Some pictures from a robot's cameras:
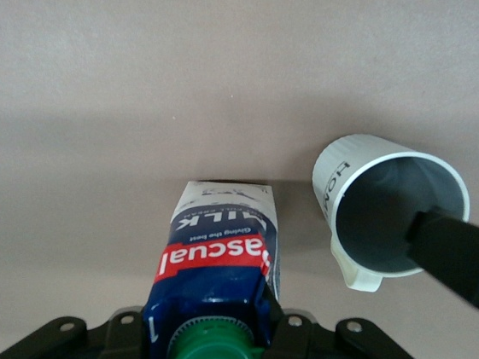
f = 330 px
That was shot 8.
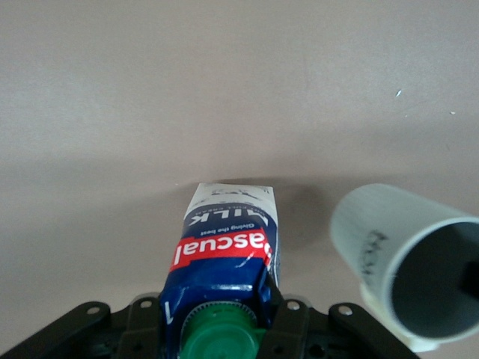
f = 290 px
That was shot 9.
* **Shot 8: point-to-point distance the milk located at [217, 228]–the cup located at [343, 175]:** 9.0 cm.
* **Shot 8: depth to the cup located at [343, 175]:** 20.2 cm.
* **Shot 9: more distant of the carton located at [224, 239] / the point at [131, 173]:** The point at [131, 173].
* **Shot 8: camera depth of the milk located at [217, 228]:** 15.9 cm.
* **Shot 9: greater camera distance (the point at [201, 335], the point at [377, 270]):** The point at [377, 270].
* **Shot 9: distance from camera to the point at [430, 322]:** 20.0 cm.
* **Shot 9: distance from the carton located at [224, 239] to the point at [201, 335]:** 4.6 cm.
